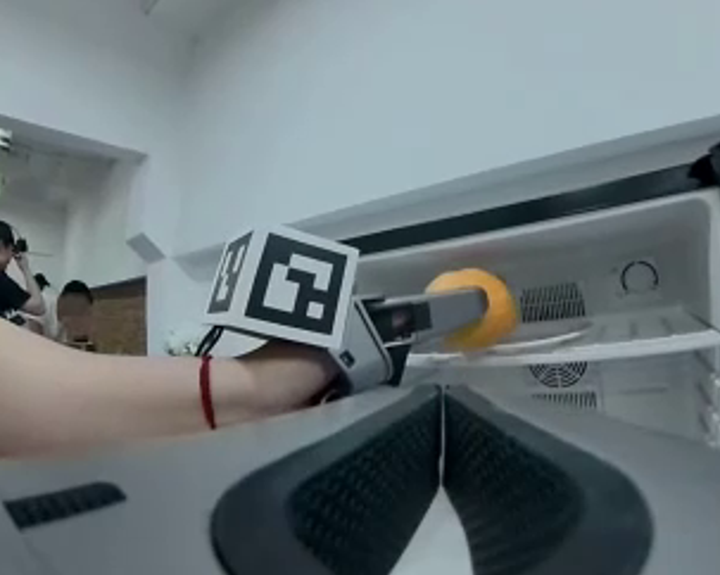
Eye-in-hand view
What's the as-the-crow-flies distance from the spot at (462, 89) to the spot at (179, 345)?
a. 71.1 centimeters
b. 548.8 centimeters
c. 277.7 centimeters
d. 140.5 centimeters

d

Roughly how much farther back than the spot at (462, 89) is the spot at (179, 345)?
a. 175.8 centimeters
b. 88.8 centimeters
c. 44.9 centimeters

c

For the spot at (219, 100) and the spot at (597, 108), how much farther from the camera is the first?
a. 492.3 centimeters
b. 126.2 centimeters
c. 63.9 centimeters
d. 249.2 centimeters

b

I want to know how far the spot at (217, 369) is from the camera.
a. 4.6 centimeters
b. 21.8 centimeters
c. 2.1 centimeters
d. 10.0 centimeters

b

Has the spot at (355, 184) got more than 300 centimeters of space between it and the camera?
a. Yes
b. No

b

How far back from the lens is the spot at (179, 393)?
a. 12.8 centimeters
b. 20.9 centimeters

b

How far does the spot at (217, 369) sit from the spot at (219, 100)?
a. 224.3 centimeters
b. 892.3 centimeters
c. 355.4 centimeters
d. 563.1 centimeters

a

